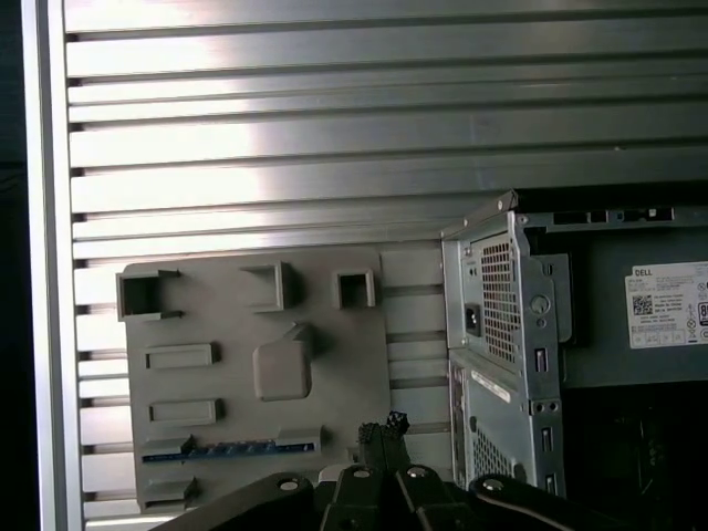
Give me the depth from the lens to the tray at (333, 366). 372 mm
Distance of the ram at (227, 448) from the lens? 357 mm
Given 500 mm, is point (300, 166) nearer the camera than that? Yes
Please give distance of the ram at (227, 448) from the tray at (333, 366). 109 mm
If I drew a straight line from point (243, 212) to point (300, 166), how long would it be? 63 mm
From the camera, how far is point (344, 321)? 373 mm
